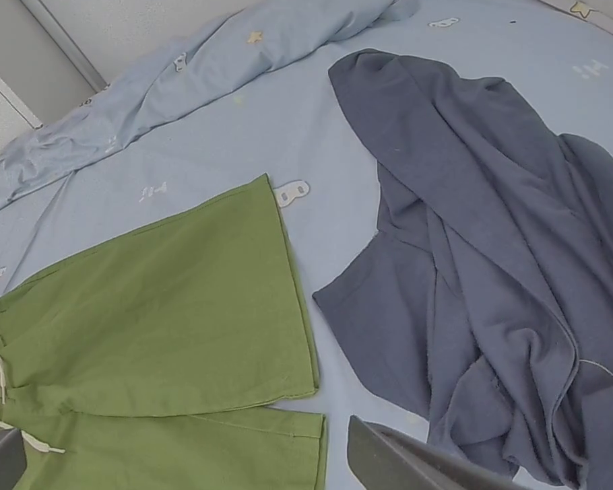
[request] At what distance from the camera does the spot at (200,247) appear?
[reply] 37.3 centimetres.
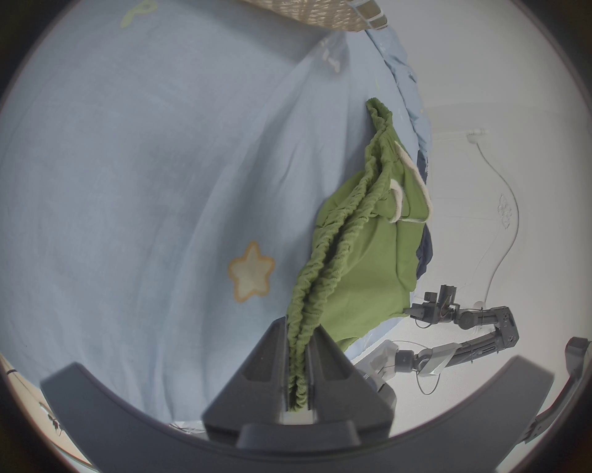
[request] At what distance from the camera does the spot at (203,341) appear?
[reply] 7.6 centimetres.
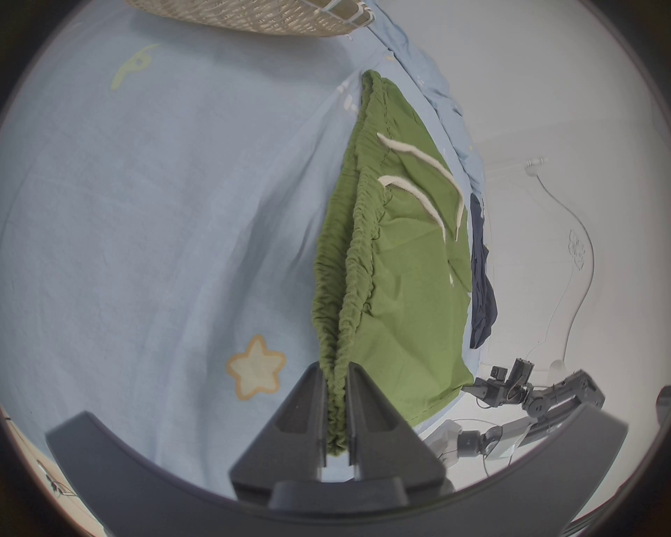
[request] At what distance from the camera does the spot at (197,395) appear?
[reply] 6.5 centimetres.
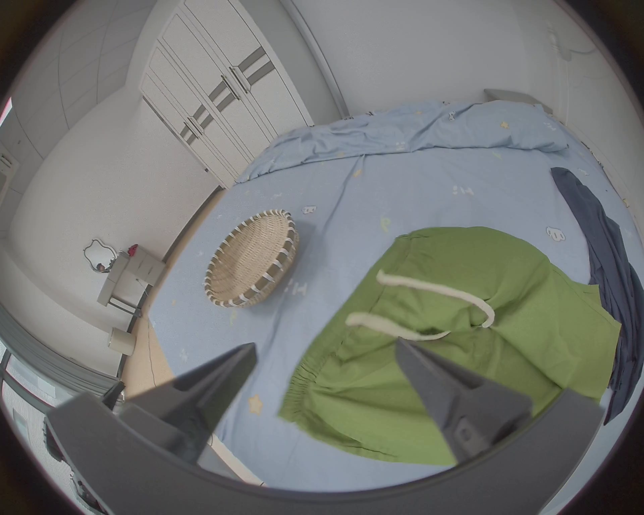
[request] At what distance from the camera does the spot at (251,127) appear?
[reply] 114.4 centimetres.
